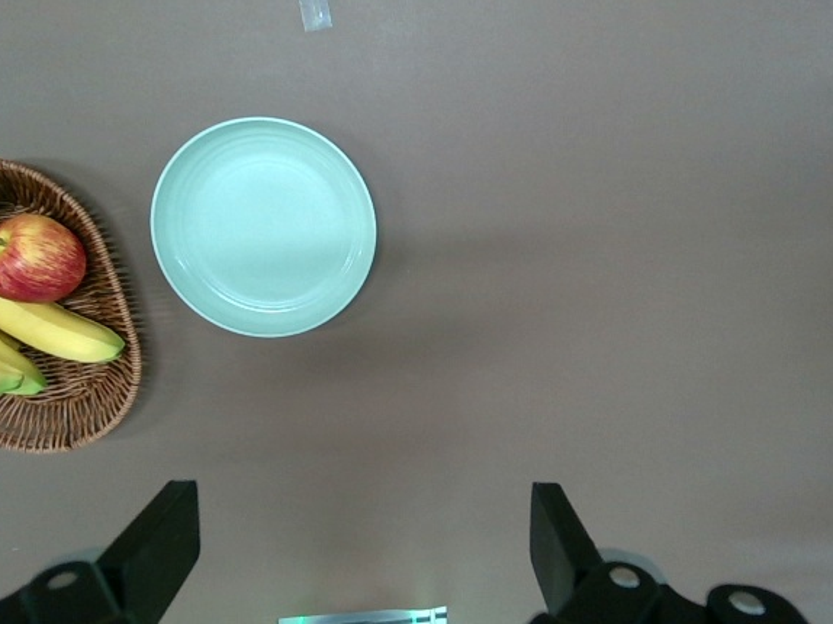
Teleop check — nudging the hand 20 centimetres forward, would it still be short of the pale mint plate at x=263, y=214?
Yep.
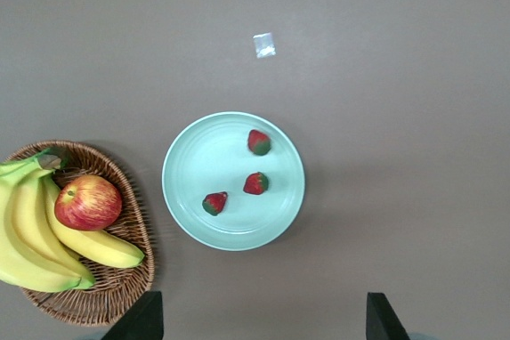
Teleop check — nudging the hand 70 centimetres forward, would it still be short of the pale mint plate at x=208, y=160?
Nope.
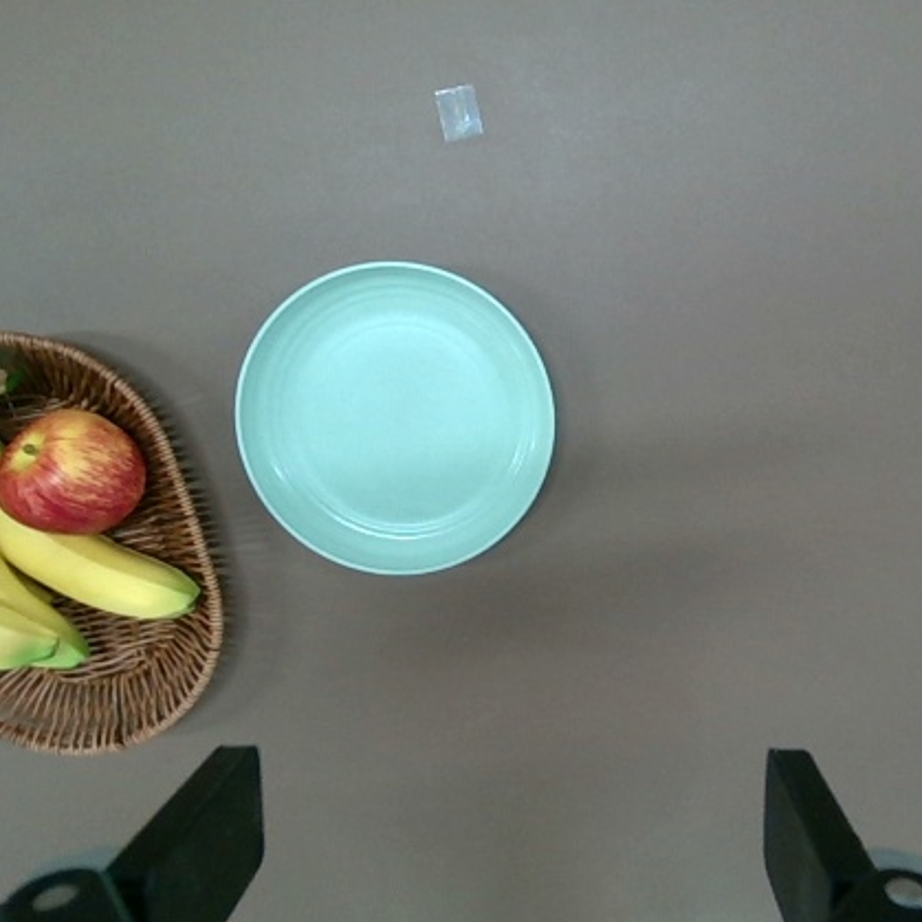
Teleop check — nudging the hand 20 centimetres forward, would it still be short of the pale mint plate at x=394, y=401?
Yep.
